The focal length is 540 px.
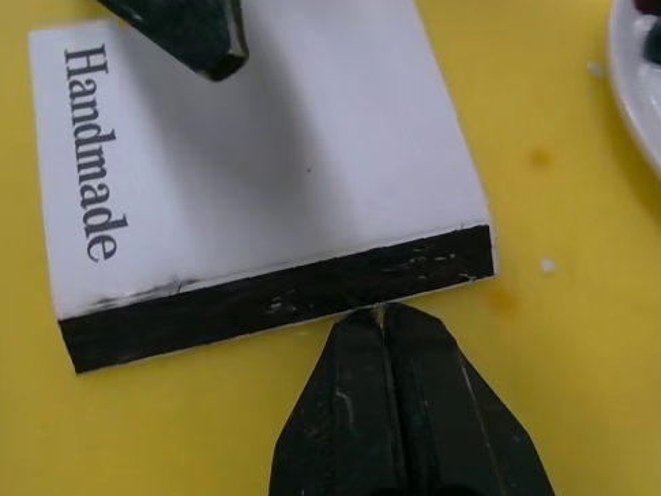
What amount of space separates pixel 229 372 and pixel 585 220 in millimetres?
75

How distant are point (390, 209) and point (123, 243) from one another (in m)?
0.048

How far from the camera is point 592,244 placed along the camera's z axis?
105mm

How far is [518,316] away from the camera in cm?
9.8

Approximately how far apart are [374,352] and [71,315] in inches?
1.98

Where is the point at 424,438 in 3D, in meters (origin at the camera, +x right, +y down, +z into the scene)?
(0.011, 0.023, 0.064)

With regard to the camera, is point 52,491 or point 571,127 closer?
point 52,491

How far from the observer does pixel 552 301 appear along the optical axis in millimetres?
100

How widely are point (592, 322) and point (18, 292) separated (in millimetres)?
104

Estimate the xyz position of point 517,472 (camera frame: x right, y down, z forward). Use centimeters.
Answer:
(2.2, 2.6, 6.1)

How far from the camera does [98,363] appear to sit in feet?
0.301

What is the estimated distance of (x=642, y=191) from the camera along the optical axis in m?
0.109

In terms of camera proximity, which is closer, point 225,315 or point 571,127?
point 225,315

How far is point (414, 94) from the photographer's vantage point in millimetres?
108

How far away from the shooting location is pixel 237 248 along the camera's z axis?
94mm

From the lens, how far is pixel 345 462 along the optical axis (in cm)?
6.1

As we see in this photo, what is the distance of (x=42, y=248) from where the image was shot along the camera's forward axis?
95 mm

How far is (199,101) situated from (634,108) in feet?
0.289

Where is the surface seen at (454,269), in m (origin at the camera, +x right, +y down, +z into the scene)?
(0.023, 0.004, 0.100)

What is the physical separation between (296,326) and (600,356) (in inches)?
2.20

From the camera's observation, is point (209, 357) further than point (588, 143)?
No
